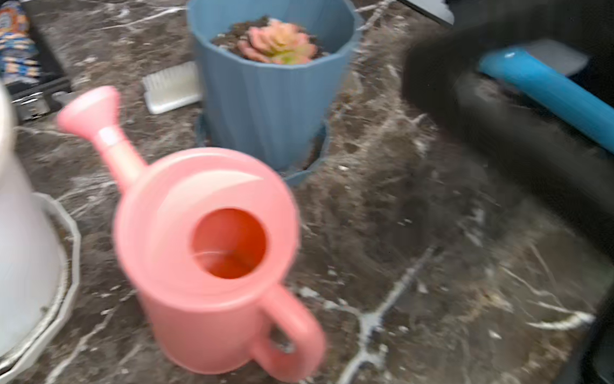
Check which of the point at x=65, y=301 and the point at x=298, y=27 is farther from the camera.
The point at x=298, y=27, I'd say.
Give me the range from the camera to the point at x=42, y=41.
Somewhere near 14.7 inches.
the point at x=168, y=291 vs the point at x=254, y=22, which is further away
Probably the point at x=254, y=22.
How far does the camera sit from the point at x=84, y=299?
Around 9.9 inches.
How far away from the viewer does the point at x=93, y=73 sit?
Close to 15.8 inches.
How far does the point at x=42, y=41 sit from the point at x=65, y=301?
Just about 11.8 inches.
